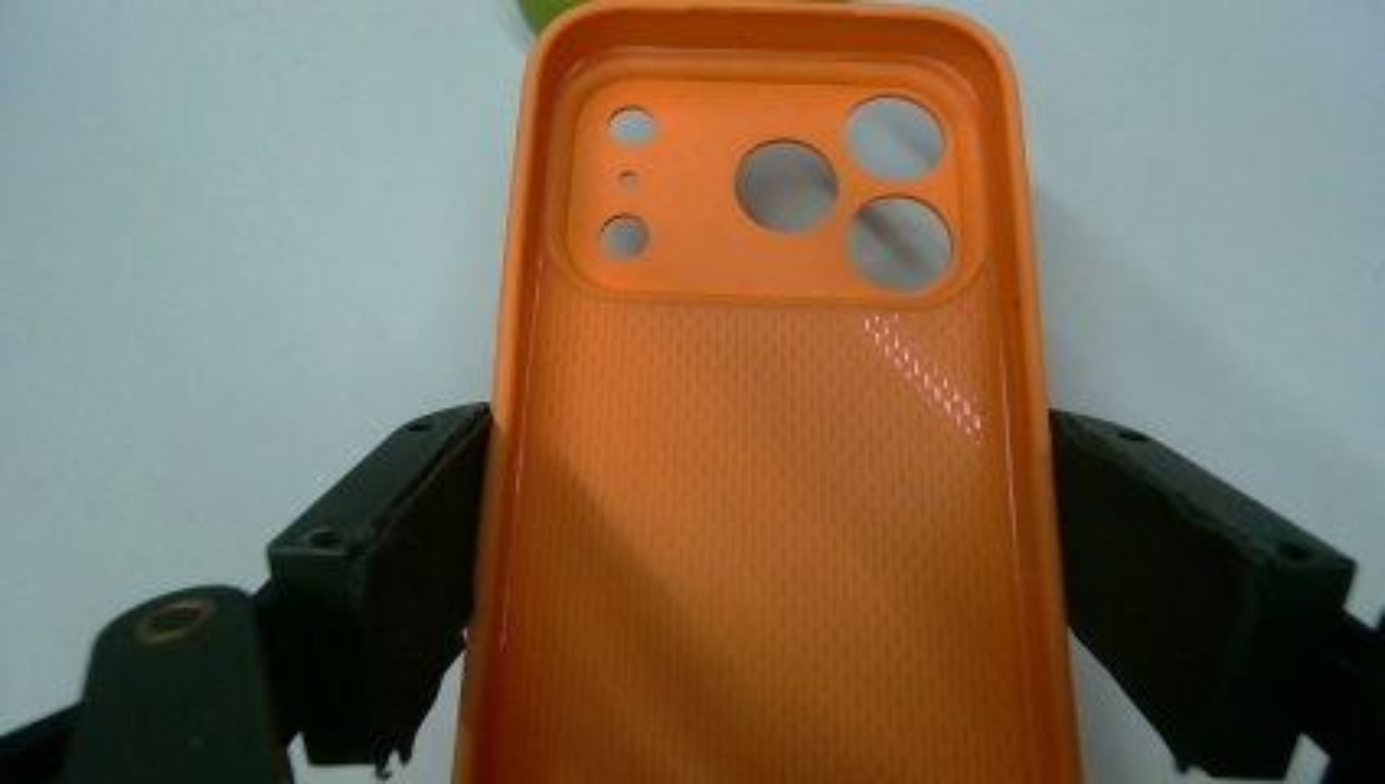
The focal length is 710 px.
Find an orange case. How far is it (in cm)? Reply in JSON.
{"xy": [772, 583], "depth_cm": 8.7}
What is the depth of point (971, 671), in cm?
8.4
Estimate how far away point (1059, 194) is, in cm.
13.4
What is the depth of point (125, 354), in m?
0.140
